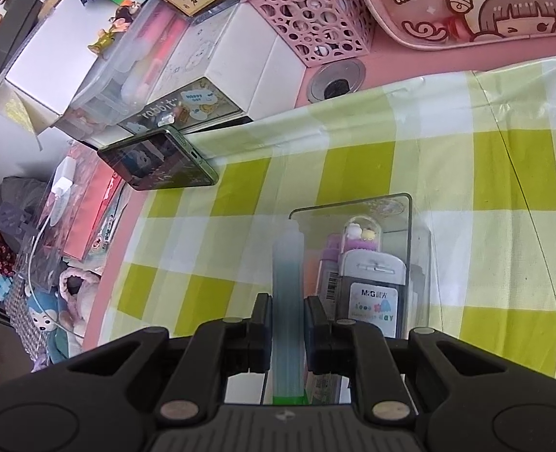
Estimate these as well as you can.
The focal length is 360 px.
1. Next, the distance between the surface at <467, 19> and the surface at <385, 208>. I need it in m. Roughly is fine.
0.15 m
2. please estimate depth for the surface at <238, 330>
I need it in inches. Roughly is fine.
4 in
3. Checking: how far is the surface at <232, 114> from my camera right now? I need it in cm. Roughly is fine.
27 cm
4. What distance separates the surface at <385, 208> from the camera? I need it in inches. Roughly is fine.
7 in
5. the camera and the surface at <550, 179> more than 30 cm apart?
no
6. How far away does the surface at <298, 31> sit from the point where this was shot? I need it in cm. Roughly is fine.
28 cm
